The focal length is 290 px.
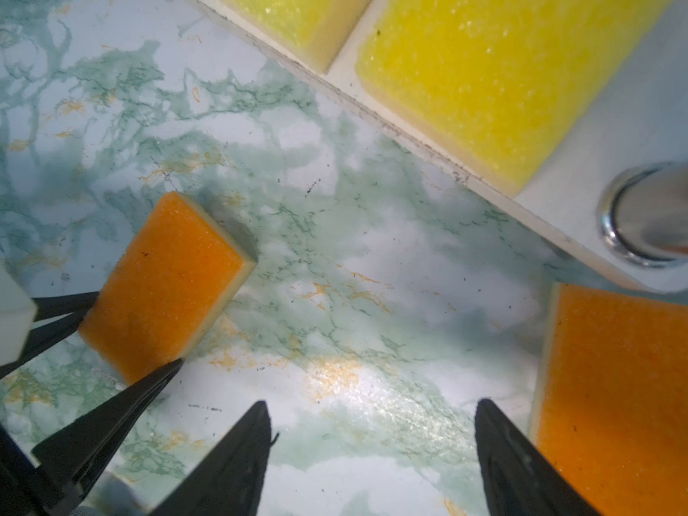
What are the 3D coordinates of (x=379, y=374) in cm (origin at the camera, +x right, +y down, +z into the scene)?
(2.3, 6.6, 17.5)

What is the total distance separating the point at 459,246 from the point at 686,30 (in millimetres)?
110

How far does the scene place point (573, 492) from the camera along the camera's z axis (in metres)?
0.06

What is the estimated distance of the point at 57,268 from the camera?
26.8 cm

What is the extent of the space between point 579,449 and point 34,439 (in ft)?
1.29

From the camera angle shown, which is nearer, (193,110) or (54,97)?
(193,110)

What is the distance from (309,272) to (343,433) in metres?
0.10

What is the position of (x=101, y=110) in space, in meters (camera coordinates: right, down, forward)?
(-0.197, -0.114, 0.255)

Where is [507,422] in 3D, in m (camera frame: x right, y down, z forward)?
(0.046, 0.044, 0.079)

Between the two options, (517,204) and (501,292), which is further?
(501,292)

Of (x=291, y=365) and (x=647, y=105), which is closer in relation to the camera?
(x=647, y=105)

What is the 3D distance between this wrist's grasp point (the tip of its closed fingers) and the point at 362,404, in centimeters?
9.1

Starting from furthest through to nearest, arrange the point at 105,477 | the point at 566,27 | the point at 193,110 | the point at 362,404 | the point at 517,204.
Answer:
the point at 105,477, the point at 193,110, the point at 362,404, the point at 517,204, the point at 566,27

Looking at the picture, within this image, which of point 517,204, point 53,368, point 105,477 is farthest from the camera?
point 53,368

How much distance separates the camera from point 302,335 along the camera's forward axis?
192mm

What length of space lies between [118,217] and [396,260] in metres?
0.23

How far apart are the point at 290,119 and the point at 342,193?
0.204 ft

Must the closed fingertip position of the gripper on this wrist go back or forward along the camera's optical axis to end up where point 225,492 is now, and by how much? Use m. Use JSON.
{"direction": "back", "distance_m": 0.023}

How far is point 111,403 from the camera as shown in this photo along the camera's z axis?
0.18 m

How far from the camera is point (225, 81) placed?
0.22 m

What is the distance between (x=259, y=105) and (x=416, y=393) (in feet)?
0.67

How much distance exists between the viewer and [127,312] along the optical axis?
0.690 feet

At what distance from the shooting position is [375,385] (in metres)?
0.18

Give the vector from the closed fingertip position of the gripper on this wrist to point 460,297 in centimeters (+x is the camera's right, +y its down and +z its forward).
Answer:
(5.9, -2.7, 6.5)

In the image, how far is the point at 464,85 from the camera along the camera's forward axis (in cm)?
8.2

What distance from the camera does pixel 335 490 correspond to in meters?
0.18

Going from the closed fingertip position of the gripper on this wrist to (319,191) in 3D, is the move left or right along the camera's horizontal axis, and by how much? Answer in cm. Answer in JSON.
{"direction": "left", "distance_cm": 2.3}
